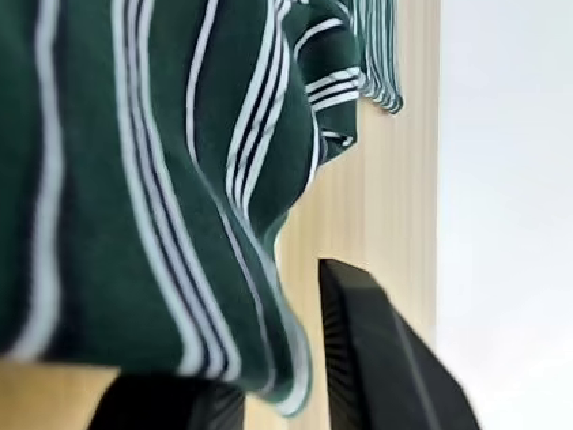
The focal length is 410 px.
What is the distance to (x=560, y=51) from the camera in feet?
1.799

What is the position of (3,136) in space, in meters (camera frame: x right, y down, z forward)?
(-0.044, -0.012, 0.061)

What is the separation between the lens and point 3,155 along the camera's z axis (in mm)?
60

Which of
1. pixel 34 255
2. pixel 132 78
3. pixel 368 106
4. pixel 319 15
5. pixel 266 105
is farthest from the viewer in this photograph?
pixel 368 106

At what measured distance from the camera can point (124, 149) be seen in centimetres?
7.6

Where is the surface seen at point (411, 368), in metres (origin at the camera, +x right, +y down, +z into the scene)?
(0.019, 0.024, 0.064)

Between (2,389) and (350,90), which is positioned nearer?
(2,389)

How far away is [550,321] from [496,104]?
0.975 feet

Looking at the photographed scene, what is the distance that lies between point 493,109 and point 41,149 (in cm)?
61.4

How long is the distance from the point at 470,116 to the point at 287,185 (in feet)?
1.750

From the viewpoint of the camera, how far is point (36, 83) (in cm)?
6.7

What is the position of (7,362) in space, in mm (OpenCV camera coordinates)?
(-57, 30, 78)

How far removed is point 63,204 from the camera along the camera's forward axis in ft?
0.213

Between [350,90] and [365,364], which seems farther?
[350,90]

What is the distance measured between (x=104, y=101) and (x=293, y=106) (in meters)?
0.065

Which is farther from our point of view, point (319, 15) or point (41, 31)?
point (319, 15)

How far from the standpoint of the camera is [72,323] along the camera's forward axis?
0.202 feet

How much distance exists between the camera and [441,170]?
61.0 centimetres

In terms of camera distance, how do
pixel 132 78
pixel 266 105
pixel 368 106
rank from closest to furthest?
pixel 132 78 < pixel 266 105 < pixel 368 106

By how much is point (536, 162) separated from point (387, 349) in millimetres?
594

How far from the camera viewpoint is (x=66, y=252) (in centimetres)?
6.3

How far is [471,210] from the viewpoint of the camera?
0.603 meters
